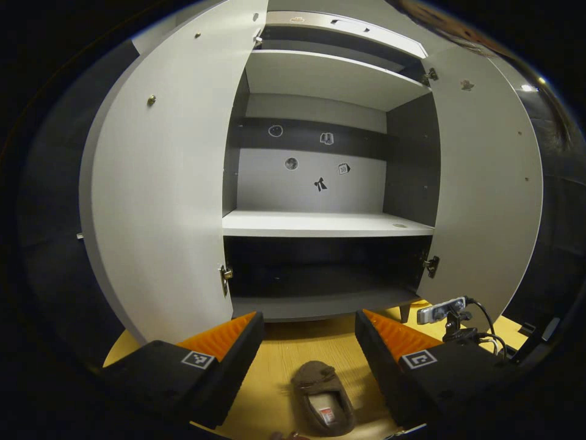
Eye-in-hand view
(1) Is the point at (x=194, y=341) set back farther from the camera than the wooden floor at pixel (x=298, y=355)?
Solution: No
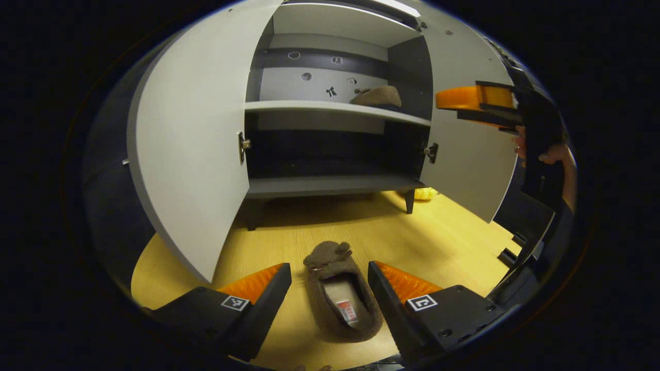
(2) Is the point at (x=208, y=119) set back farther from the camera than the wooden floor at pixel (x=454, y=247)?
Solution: No
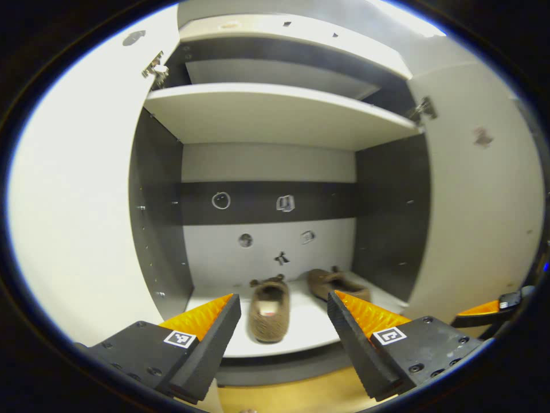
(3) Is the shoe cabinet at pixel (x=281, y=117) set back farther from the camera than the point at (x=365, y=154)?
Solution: No
